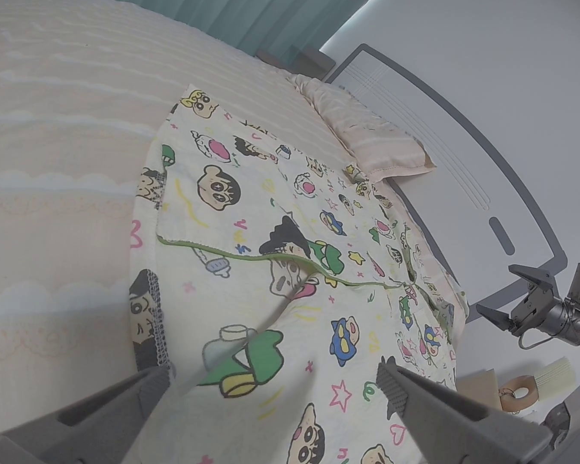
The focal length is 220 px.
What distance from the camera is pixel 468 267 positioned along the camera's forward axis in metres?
0.721

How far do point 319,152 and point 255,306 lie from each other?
0.413m

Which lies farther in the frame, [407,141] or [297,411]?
[407,141]

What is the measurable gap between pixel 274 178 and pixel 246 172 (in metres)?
0.039

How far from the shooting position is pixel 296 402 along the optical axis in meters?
0.108

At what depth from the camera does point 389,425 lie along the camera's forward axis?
0.469 ft

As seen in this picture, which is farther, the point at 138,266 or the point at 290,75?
the point at 290,75

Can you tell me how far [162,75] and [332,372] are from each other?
0.411 m

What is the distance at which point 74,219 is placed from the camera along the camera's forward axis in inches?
3.61

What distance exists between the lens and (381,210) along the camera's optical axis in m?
0.471

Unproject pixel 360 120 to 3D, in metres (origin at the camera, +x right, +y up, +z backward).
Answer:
(0.280, 0.443, -0.830)

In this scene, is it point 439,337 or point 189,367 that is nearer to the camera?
point 189,367

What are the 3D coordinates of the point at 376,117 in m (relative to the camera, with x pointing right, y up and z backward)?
(0.397, 0.526, -0.942)

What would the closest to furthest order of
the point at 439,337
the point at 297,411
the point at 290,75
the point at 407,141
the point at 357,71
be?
the point at 297,411
the point at 439,337
the point at 407,141
the point at 290,75
the point at 357,71

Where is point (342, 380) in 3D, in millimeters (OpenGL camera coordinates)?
(42, -111, -146)

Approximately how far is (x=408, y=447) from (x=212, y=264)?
24.4cm

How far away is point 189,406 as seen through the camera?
0.077m

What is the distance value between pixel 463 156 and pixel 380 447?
102.4cm

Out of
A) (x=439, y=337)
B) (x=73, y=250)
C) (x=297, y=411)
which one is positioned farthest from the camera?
(x=439, y=337)

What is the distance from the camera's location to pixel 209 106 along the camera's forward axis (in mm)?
251

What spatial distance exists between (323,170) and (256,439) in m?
0.379

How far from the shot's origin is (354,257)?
256 mm

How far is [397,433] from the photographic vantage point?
0.464 feet
